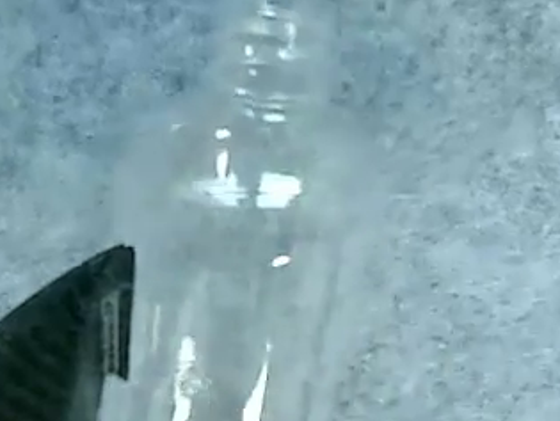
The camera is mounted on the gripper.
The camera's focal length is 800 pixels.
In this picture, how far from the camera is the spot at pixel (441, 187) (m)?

0.156 metres

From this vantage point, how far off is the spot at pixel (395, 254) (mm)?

162 millimetres

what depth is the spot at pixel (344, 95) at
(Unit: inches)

5.7 inches

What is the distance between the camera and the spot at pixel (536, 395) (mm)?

182 millimetres

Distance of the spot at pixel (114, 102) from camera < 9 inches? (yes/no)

yes

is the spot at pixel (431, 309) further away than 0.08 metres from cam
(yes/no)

yes

